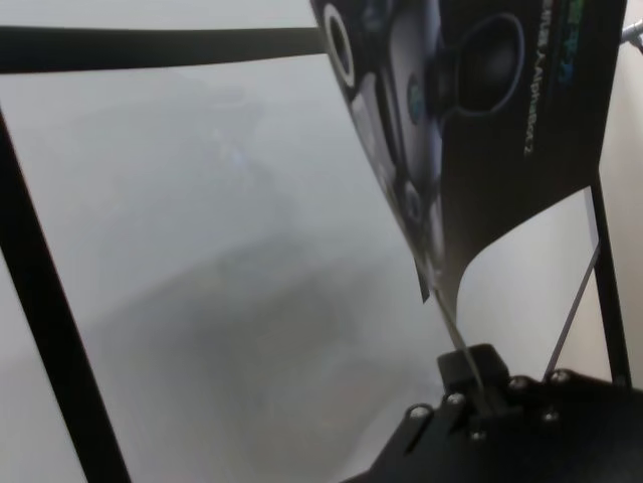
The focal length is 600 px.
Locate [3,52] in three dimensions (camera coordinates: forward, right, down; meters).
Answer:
(0.200, -0.107, -0.066)

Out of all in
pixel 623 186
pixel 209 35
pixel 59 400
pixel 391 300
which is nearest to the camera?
pixel 59 400

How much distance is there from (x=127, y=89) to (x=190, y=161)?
0.135ft

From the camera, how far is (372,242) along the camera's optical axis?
1.314ft

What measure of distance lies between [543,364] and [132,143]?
73.3 cm

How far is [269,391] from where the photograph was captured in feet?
0.996

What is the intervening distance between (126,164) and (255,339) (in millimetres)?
106

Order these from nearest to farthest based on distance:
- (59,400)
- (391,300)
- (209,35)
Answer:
(59,400)
(209,35)
(391,300)

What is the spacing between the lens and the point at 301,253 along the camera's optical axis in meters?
0.334

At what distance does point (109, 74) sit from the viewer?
0.768ft

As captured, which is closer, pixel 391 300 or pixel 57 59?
pixel 57 59

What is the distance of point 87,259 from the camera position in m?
0.223

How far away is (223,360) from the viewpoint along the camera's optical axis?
27.8cm

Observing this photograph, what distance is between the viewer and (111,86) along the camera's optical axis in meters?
0.235

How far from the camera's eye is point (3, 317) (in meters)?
0.195

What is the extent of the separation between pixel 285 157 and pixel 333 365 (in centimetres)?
12.4

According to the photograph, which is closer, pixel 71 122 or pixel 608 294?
pixel 71 122

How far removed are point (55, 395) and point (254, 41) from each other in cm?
19.2

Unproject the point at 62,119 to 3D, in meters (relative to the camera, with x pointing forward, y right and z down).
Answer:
(0.218, -0.095, -0.048)

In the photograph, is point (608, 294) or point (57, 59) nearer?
point (57, 59)

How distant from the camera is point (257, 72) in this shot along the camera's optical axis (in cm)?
30.7

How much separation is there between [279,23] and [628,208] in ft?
4.070

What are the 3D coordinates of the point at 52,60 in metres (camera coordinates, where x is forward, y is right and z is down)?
(0.215, -0.097, -0.068)
